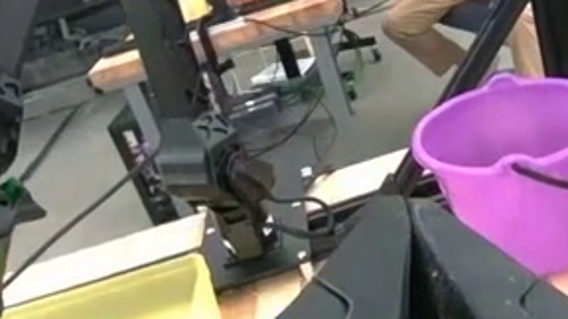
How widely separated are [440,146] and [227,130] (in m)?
0.207

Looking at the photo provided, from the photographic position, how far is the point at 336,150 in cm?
266.3

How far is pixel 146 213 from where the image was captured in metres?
2.942

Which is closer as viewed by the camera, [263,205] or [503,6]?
[503,6]

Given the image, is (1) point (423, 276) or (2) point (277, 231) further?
(2) point (277, 231)

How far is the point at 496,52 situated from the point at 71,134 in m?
4.099

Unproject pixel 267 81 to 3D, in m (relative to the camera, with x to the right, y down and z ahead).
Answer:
(-0.075, -0.379, 3.097)

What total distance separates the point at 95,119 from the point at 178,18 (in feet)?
13.377

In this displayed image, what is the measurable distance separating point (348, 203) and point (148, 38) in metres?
0.283

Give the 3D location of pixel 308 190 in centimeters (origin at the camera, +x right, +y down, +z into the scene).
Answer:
(3.3, 3.8, 81.2)

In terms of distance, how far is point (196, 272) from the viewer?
64.7 centimetres

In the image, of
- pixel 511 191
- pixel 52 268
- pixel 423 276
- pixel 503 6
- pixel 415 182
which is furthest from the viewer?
pixel 52 268

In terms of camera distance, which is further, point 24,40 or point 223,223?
point 223,223

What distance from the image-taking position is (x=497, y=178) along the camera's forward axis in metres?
0.471

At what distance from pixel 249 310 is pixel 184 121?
19.9 cm

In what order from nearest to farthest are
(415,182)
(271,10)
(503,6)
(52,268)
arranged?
(503,6) → (415,182) → (52,268) → (271,10)

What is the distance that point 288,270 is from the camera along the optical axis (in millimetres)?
673

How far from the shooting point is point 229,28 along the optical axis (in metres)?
1.925

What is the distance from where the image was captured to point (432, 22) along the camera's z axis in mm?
2595

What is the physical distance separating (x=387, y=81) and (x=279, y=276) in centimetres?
274.1

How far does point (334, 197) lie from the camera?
791 mm

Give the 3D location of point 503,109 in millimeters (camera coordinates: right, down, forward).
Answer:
(210, -48, 589)

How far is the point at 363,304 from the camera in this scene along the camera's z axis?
2.69 inches
